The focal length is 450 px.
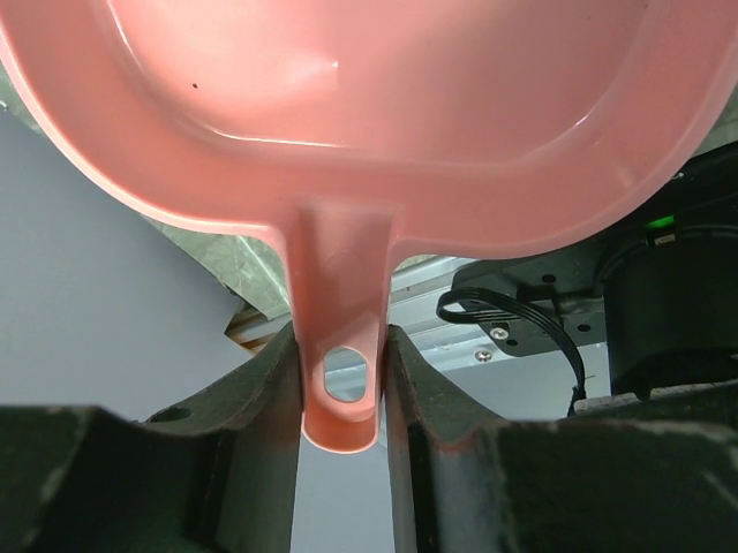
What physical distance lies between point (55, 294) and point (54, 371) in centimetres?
4.7

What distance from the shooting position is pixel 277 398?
0.306 feet

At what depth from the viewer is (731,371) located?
13.8 centimetres

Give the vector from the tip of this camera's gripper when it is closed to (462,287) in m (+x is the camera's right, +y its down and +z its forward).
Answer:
(0.056, -0.013, 0.087)

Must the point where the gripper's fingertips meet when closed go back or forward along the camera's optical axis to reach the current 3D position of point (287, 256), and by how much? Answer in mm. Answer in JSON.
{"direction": "back", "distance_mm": 40}

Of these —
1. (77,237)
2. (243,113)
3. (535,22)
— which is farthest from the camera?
(77,237)

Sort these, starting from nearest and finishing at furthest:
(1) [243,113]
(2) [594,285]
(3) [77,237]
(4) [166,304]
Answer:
1. (1) [243,113]
2. (2) [594,285]
3. (3) [77,237]
4. (4) [166,304]

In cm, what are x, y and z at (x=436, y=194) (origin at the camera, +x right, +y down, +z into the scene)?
(1.7, -2.1, 11.3)

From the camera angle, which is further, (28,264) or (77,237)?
(77,237)

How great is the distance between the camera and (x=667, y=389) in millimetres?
149

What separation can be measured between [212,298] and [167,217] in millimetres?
256

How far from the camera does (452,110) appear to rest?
0.108 metres

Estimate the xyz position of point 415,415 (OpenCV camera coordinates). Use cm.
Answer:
(0.8, 2.3, 7.5)

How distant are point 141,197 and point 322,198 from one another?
42 mm

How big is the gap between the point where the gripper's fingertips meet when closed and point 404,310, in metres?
0.132

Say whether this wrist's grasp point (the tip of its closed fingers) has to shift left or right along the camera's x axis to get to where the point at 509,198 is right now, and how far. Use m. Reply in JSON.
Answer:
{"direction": "right", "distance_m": 0.041}

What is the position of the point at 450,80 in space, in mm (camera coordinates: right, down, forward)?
(19, -46, 103)

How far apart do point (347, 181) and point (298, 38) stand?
0.034 metres

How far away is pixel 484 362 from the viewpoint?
0.291 meters

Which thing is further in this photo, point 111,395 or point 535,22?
point 111,395

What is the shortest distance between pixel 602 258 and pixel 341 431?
138 millimetres

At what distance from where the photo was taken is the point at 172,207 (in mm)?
105

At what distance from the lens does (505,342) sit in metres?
0.261

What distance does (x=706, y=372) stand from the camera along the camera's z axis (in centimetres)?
14.1

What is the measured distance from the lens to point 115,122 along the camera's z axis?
0.345 ft

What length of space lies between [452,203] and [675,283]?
0.335ft

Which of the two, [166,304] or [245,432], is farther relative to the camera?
[166,304]
